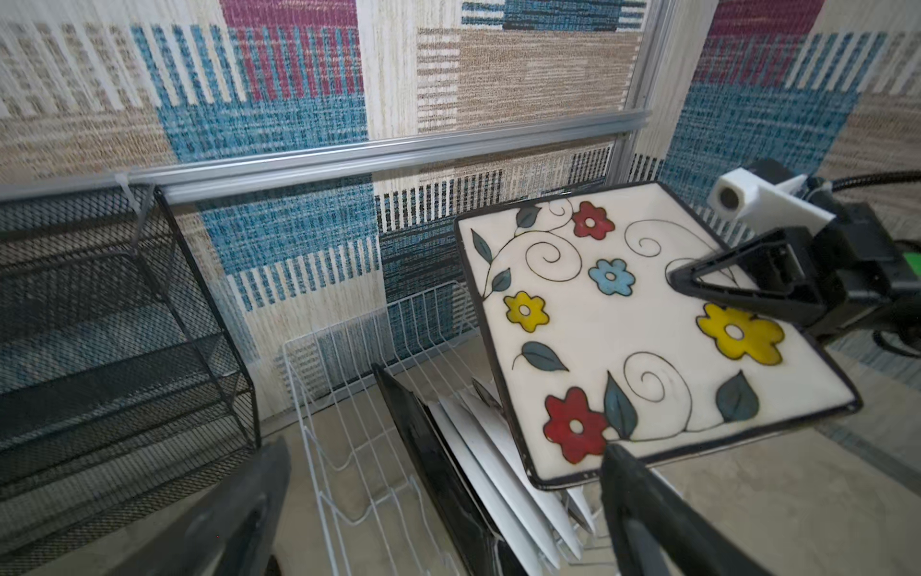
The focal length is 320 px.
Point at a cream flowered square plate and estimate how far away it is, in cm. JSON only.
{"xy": [621, 361], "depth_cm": 21.7}
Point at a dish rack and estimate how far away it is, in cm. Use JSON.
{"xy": [417, 337], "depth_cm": 64.5}
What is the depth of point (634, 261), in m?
0.27
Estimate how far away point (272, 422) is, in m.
0.53
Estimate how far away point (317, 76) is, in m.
0.37
